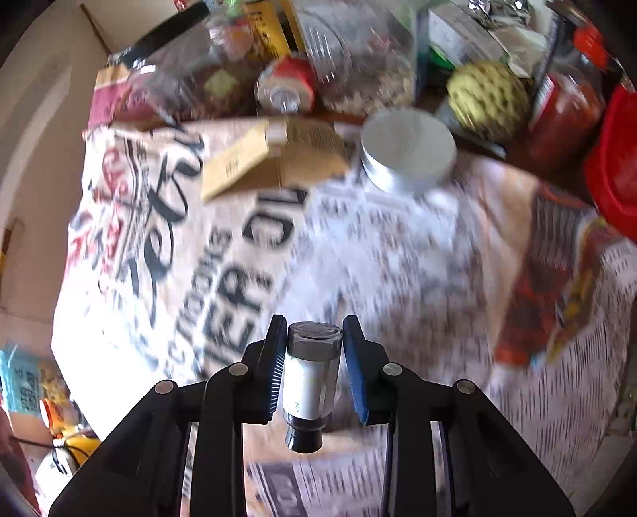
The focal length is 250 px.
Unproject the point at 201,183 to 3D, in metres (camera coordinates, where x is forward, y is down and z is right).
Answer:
(0.198, -0.072, -0.100)

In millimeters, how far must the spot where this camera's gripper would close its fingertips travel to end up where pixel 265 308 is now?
37

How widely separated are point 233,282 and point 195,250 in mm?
48

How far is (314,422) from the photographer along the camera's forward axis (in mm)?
101

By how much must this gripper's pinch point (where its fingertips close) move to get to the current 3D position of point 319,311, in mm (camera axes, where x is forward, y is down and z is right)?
(11, -8, 4)

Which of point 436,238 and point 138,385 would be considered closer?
point 436,238

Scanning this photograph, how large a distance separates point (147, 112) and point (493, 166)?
1.217 feet

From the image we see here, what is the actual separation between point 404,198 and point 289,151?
81 millimetres

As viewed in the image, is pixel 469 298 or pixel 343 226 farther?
pixel 343 226

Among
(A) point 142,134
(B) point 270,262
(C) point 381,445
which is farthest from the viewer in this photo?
(A) point 142,134

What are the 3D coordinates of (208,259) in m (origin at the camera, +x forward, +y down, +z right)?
(0.171, -0.003, -0.076)

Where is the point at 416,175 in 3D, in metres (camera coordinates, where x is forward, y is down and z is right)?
(0.132, -0.053, 0.064)

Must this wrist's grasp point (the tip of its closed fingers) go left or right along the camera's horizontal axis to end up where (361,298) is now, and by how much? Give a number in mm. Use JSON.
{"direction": "right", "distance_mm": 27}

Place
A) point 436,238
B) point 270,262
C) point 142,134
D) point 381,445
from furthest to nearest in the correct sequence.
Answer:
point 142,134, point 270,262, point 436,238, point 381,445

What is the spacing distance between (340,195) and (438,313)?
97mm

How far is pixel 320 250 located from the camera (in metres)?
0.151

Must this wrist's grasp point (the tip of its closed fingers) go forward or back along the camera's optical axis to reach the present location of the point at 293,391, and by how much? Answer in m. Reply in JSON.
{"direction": "back", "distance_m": 0.026}

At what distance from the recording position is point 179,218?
193mm

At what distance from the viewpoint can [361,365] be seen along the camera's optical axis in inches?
3.23

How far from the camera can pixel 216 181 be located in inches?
6.41

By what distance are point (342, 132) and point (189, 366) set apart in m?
0.211

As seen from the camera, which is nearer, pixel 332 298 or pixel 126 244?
pixel 332 298

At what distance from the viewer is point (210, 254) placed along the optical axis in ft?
0.564

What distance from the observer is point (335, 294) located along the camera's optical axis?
141 mm

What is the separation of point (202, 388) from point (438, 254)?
0.138 meters

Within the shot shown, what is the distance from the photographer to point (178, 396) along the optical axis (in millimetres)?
65

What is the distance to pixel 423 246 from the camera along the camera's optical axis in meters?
0.136
